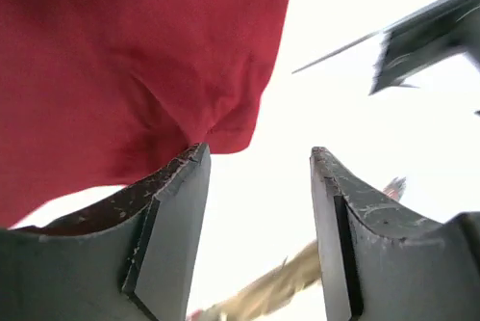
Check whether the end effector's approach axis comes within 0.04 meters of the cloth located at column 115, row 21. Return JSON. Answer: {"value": false}
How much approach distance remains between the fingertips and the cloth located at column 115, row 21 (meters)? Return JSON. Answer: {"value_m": 0.073}
